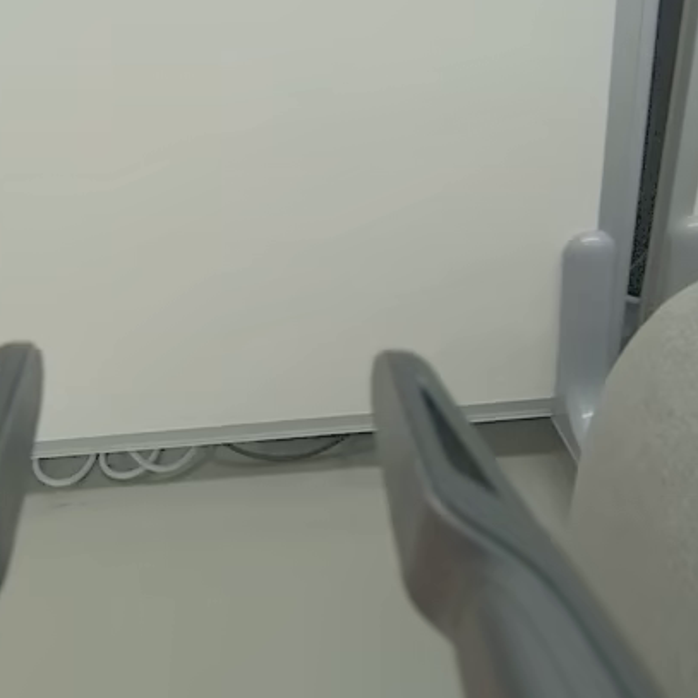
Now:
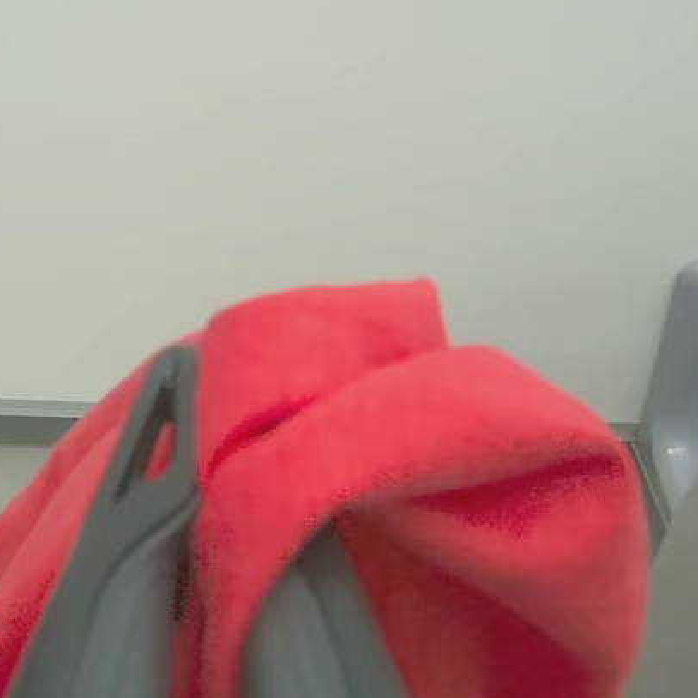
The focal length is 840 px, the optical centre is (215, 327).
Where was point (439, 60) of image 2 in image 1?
[321, 74]
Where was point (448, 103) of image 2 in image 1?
[335, 113]
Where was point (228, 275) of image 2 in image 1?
[154, 298]
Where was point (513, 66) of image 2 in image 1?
[388, 72]
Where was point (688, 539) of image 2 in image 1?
[591, 465]
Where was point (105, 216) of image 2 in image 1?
[30, 253]
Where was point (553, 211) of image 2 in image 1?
[444, 204]
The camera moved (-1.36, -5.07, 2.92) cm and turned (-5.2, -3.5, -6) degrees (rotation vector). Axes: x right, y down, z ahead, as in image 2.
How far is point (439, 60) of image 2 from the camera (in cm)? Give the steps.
Match in image 1: (321, 74)
Lens distortion: small
Corrected for the turn = (321, 74) rotated by (5.2, 3.5, 6) degrees = (409, 1)
Shift in y = 1 - 60 = -59 px
Pixels from centre = 1 - 327 = -326 px
Depth = (focal length × move down - pixels from centre × move ahead) / shift = (840 × (-5.07) - (-326) × 2.92) / (-59) = (-4258.8 - (-951.92)) / (-59) = -3306.88 / (-59) = 56.0 cm
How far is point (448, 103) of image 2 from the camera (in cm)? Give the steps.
Match in image 1: (335, 113)
Lens distortion: small
Corrected for the turn = (335, 113) rotated by (5.2, 3.5, 6) degrees = (419, 44)
Shift in y = 44 - 103 = -59 px
Pixels from centre = 44 - 327 = -283 px
Depth = (focal length × move down - pixels from centre × move ahead) / shift = (840 × (-5.07) - (-283) × 2.92) / (-59) = (-4258.8 - (-826.36)) / (-59) = -3432.44 / (-59) = 58.2 cm
